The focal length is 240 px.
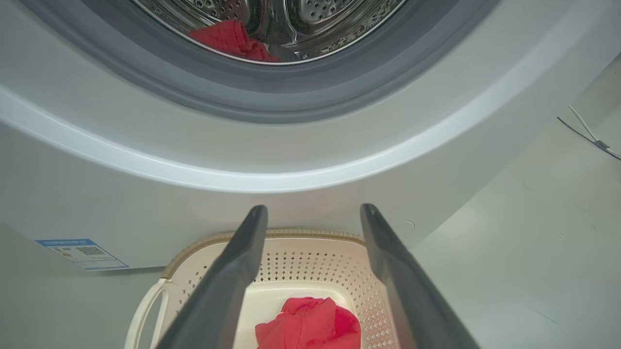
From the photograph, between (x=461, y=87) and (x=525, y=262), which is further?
(x=525, y=262)

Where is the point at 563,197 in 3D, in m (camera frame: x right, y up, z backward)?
(0.696, -0.074, -0.622)

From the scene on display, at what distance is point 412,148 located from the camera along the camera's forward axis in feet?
0.737

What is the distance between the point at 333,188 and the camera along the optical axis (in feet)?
0.804

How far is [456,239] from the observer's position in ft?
1.573

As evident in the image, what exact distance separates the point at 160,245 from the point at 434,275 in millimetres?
440

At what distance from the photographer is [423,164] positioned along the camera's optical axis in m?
0.236

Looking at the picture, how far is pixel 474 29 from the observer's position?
0.151 metres

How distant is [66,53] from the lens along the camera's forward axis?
0.424 ft

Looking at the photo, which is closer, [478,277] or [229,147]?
[229,147]

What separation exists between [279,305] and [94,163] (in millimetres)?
295

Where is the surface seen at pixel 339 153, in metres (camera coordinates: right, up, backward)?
(0.027, 0.016, -0.229)

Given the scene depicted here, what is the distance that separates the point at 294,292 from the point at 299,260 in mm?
71

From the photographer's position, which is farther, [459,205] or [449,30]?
[459,205]

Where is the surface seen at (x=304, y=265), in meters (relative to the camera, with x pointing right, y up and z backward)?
(-0.009, -0.135, -0.335)

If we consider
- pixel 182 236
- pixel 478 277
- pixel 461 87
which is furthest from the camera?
pixel 478 277

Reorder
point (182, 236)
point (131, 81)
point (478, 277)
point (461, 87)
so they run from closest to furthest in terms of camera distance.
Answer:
point (131, 81) → point (461, 87) → point (182, 236) → point (478, 277)

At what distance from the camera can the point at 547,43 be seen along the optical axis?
0.162 meters

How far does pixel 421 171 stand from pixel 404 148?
39 millimetres

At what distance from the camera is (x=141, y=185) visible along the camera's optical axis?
199 mm

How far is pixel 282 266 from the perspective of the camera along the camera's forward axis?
330mm

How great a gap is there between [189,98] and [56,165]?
11.6 cm

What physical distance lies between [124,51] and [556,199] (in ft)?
3.028
